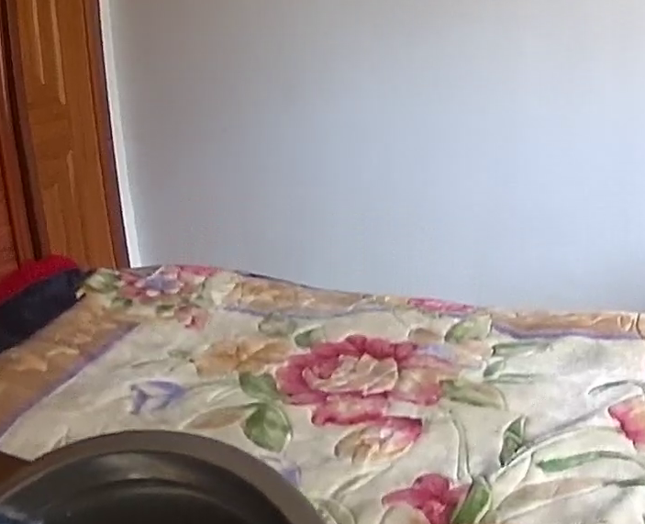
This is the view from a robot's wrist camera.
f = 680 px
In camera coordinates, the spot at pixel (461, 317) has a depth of one hundred twenty-five centimetres.
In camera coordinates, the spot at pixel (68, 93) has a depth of two hundred thirteen centimetres.
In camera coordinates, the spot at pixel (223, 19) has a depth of two hundred nine centimetres.
